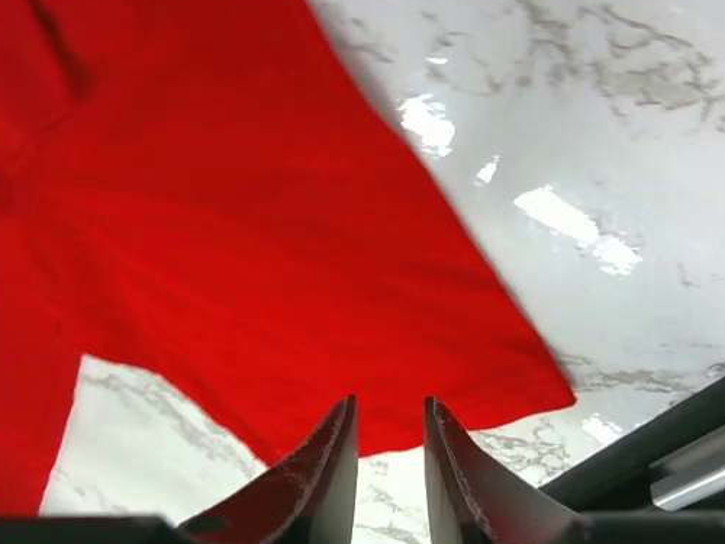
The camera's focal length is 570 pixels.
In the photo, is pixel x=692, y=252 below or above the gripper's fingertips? Pixel x=692, y=252 appears above the gripper's fingertips in the photo.
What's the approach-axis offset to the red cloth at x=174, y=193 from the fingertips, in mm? I'd say 82 millimeters.
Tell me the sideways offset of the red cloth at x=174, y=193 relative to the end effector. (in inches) 2.9 inches left, more or less.
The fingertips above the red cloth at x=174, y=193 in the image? No.
